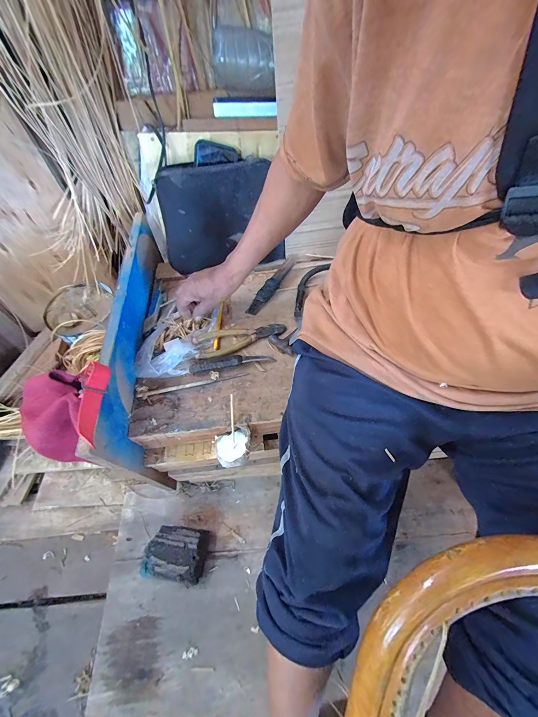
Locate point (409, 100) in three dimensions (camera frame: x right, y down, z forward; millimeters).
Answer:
(86, -158, 169)

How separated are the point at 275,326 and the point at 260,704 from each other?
642 mm

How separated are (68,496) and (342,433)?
719 millimetres

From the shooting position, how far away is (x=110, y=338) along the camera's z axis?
0.419 m

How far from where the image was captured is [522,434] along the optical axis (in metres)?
0.315

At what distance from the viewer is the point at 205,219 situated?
1.693 ft

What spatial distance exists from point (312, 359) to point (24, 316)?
3.130 feet

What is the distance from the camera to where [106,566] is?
23.57 inches

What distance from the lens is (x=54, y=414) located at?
357 millimetres

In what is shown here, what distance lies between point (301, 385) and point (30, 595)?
2.459 feet

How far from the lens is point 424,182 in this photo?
0.190m

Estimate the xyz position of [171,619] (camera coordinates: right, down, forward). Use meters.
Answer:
(-0.186, 0.499, 0.527)

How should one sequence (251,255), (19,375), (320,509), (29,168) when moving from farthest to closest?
(19,375) > (29,168) > (251,255) > (320,509)

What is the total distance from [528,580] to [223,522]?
523mm

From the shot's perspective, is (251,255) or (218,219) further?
(218,219)

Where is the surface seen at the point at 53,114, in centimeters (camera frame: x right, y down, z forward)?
(-38.5, -43.7, 49.2)

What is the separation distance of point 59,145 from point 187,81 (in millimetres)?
278

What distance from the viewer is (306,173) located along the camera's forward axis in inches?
12.79

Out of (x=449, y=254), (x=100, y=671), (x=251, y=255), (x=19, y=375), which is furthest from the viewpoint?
(x=19, y=375)

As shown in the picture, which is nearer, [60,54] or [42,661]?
[60,54]

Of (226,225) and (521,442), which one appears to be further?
(226,225)

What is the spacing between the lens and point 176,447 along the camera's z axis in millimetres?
475

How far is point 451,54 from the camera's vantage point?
0.145 meters
